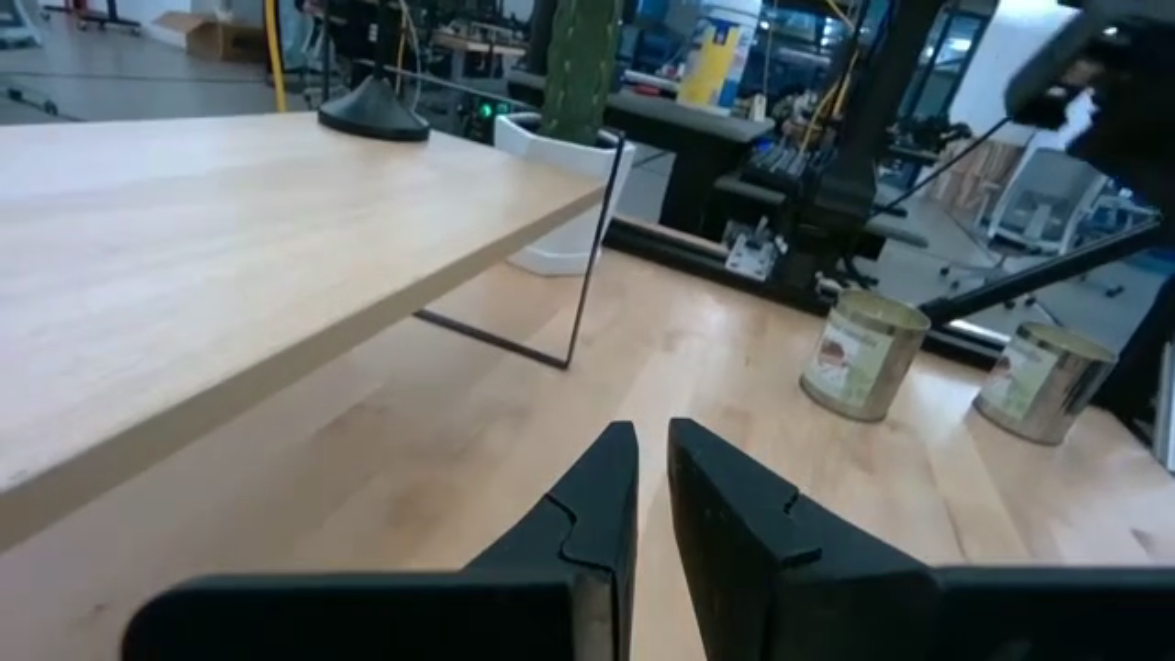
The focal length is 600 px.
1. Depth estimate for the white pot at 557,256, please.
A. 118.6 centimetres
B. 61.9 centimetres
B
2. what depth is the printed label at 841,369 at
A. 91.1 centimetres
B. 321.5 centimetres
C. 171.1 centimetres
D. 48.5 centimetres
D
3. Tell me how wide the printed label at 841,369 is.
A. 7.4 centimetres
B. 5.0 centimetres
B
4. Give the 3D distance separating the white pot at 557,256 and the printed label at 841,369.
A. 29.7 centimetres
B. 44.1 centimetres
A
